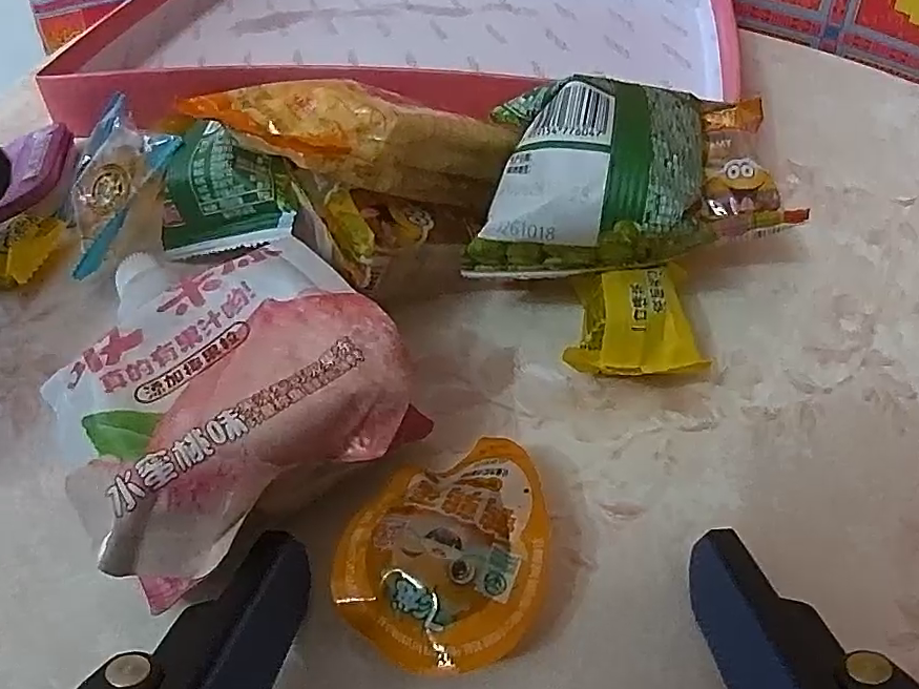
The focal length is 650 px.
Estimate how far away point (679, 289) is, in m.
0.165
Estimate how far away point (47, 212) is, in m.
0.179
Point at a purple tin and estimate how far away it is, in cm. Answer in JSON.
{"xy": [24, 169], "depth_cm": 18.2}
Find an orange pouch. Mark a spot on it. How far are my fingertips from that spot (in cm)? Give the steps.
Where the fingertips would meet: at (509, 545), depth ≈ 12.9 cm
Orange pouch: at (444, 558), depth ≈ 10.4 cm
Forward = object depth - fingertip depth = 10.4 - 12.9 = -2.5 cm
Right of the fingertips ≈ -1.1 cm
Down from the fingertips ≈ -0.5 cm
Total distance = sqrt(forward^2 + right^2 + down^2) = sqrt((-2.5)^2 + (-1.1)^2 + (-0.5)^2) = 2.8 cm
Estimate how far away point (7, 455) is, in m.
0.131
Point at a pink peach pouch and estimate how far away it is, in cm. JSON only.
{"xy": [229, 421], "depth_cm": 10.2}
